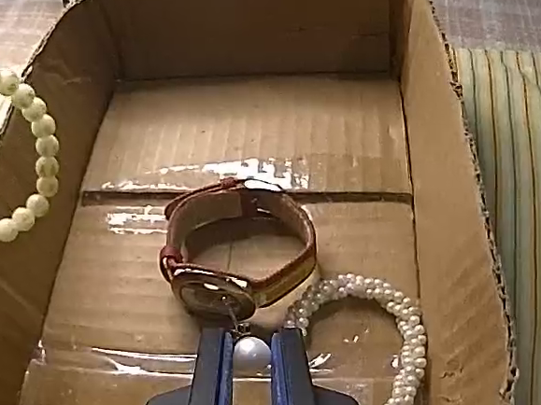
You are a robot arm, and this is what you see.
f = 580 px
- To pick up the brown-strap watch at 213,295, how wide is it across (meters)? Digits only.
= 0.060
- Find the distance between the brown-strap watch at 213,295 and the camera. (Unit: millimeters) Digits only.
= 210
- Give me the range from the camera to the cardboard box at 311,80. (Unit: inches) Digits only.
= 11.4
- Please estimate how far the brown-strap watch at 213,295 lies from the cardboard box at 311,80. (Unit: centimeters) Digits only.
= 13.2
